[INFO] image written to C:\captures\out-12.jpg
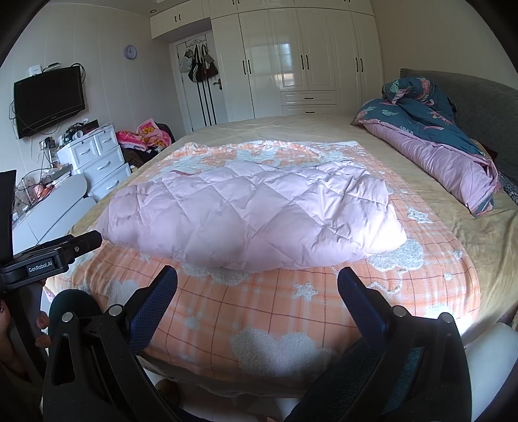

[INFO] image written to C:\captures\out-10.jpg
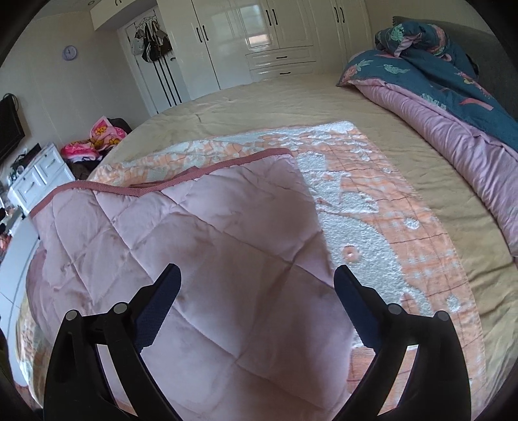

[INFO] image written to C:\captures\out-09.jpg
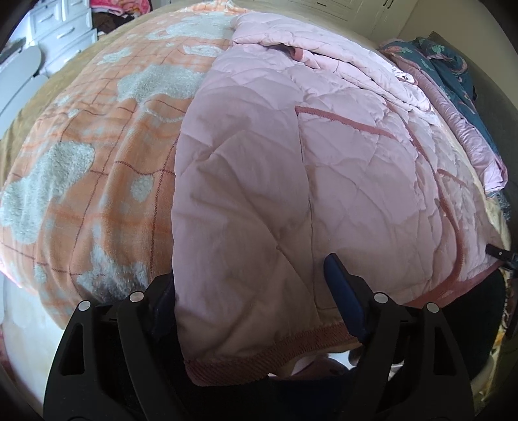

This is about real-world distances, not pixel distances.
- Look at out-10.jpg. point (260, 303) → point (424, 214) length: 27cm
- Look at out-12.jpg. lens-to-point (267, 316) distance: 25cm
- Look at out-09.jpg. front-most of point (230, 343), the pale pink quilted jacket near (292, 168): point (230, 343)
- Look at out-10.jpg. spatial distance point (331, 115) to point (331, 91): 38cm
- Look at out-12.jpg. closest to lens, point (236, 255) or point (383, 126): point (236, 255)
